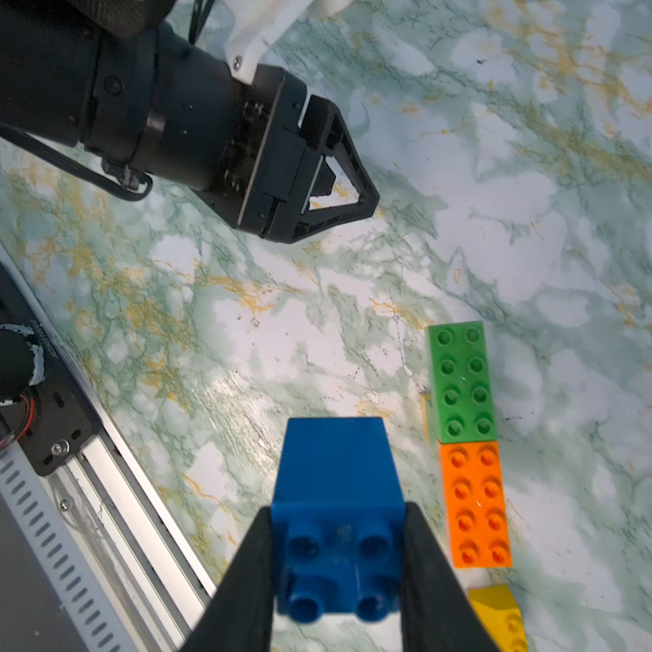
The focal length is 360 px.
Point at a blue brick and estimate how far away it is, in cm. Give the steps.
Position in the image: (336, 510)
Endpoints: (271, 520), (404, 518)
Size in pixels = sqrt((404 - 271)**2 + (520 - 518)**2) = 133 px
Physical size ~ 3.0 cm
Depth = focal length * physical size / size in pixels = 360 * 3.0 / 133 = 8.1 cm
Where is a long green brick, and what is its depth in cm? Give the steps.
Position in the image: (463, 401)
Endpoints: (432, 386), (489, 380)
Size in pixels = sqrt((489 - 432)**2 + (386 - 380)**2) = 57 px
Physical size ~ 3.2 cm
Depth = focal length * physical size / size in pixels = 360 * 3.2 / 57 = 20.2 cm
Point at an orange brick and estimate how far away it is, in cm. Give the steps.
Position in the image: (474, 490)
Endpoints: (445, 509), (505, 502)
Size in pixels = sqrt((505 - 445)**2 + (509 - 502)**2) = 60 px
Physical size ~ 3.2 cm
Depth = focal length * physical size / size in pixels = 360 * 3.2 / 60 = 19.2 cm
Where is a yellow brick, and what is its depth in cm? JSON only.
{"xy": [492, 601], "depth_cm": 26.8}
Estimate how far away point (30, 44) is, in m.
0.119
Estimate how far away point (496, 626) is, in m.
0.256
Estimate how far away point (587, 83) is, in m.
0.307
